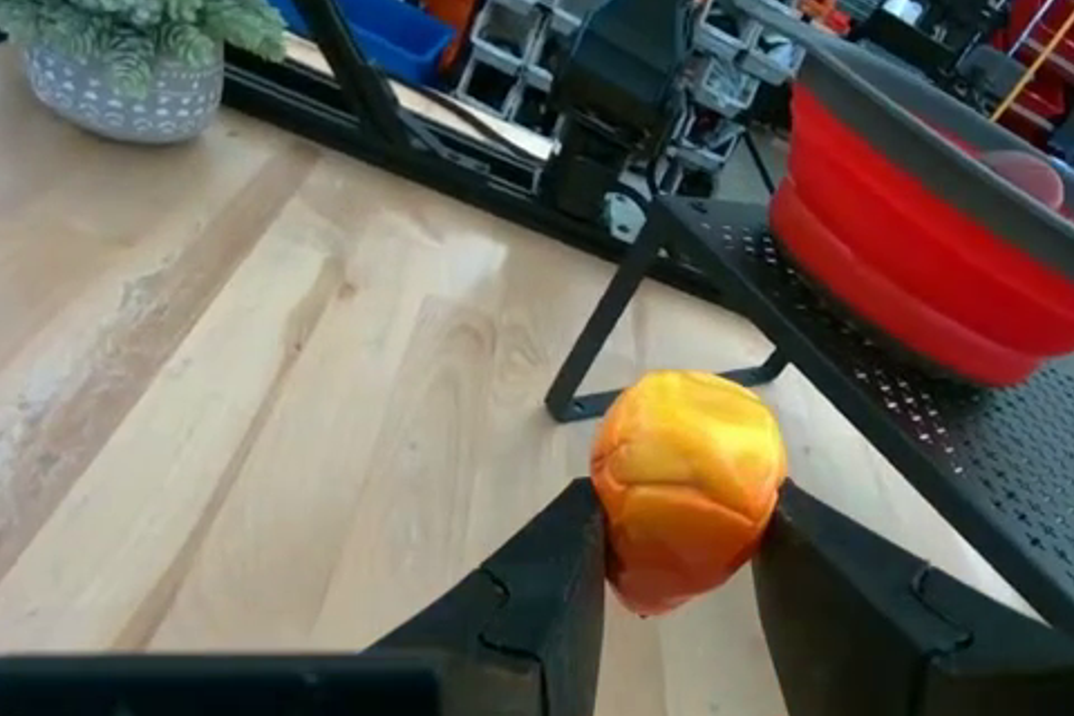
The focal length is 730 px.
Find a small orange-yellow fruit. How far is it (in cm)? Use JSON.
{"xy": [683, 488], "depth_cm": 8.8}
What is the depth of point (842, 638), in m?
0.072
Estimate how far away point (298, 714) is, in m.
0.035
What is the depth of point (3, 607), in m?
0.216
